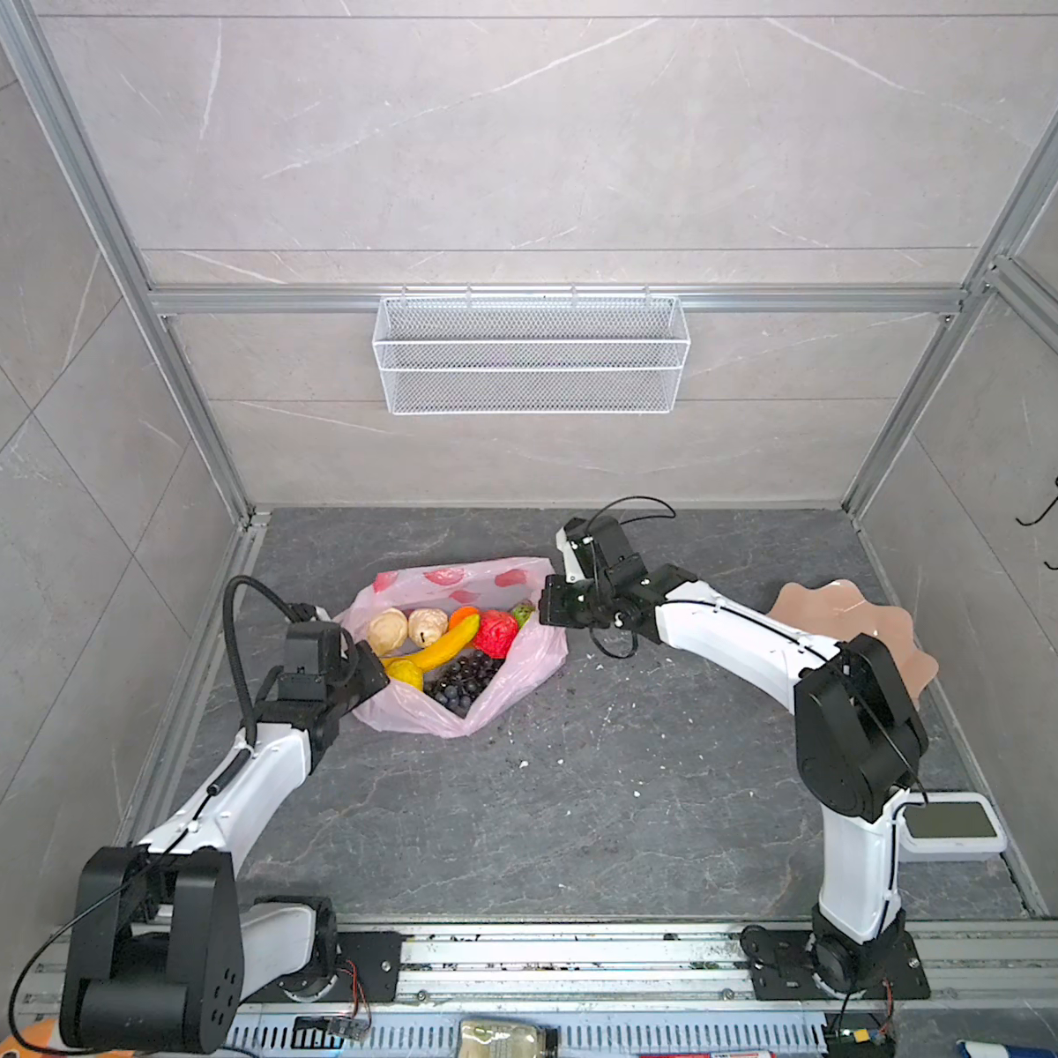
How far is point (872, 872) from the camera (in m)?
0.583
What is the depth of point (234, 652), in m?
0.637
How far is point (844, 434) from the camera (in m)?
1.145
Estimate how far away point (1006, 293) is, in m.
0.856
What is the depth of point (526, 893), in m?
0.805
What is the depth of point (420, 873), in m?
0.822
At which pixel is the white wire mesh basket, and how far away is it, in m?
(465, 368), 0.952 m
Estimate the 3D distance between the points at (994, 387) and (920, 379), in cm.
12.4
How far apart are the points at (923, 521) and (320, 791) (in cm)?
106.3
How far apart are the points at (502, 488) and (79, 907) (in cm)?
93.7
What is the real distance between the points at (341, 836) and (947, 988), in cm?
74.6
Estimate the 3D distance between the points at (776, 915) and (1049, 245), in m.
0.923
